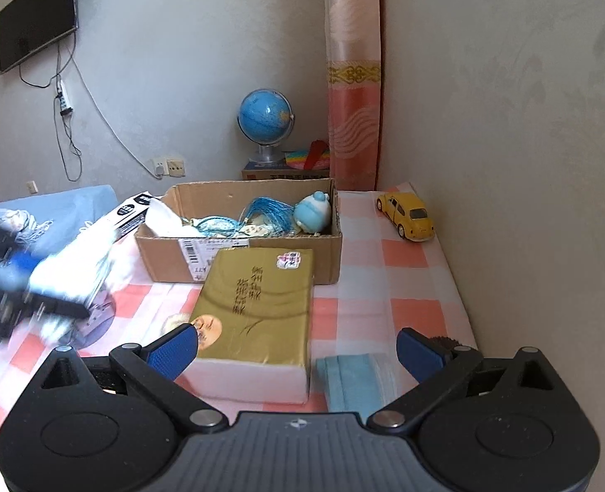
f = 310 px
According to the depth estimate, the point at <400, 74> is 23.0 inches from the camera.
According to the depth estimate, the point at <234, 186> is 16.2 inches from the camera.
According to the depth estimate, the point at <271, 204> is 16.1 inches from the camera.
